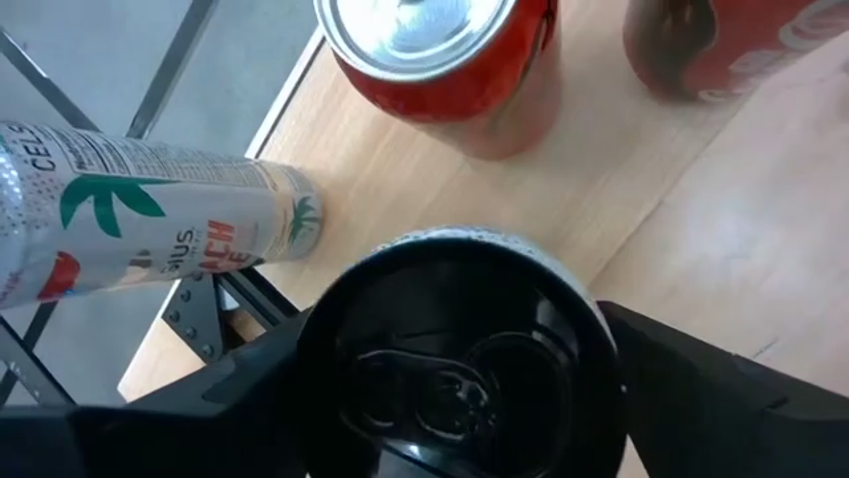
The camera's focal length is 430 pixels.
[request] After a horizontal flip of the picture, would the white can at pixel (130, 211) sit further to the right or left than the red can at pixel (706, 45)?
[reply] right
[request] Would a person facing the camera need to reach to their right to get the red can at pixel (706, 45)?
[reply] no
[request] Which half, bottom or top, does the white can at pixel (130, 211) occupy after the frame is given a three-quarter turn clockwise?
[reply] bottom
